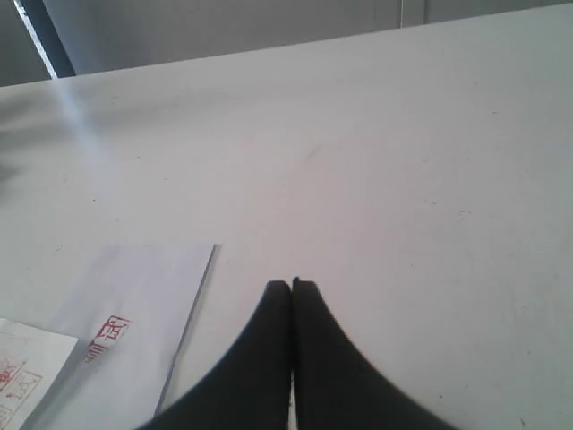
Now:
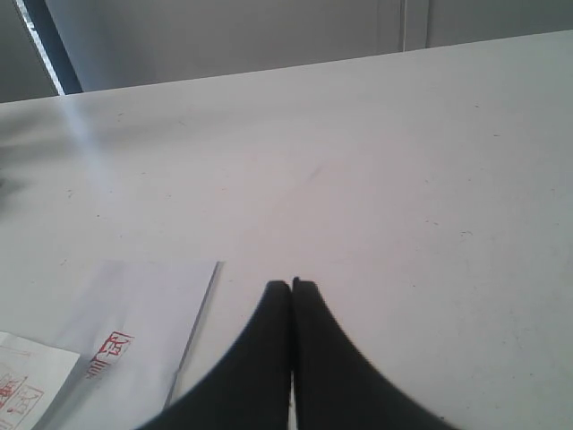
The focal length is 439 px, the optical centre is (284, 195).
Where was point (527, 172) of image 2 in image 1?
[527, 149]
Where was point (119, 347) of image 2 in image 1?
[117, 330]
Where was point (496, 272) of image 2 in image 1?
[495, 250]
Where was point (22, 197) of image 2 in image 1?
[17, 183]
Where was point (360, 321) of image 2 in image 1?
[358, 301]
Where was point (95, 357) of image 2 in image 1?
[93, 342]
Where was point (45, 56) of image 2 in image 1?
[37, 42]
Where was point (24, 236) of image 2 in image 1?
[20, 222]
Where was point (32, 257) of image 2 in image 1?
[28, 243]
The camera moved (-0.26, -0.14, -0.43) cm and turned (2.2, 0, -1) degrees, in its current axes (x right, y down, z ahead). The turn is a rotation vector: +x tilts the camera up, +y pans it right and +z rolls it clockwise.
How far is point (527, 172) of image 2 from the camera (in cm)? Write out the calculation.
Same point in image 1: (527, 149)
Lens distortion: small
Without the rotation = (527, 149) rotated by (-2.2, 0, 1) degrees = (527, 170)
Parallax in y = 170 - 172 = -2 px, too small to triangulate
Depth: about 41.2 cm
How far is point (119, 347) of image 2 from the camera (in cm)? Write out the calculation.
Same point in image 1: (117, 330)
Lens distortion: small
Without the rotation = (117, 330) rotated by (-2.2, 0, 1) degrees = (112, 346)
Parallax in x = 112 - 119 = -7 px, too small to triangulate
Depth: about 29.8 cm
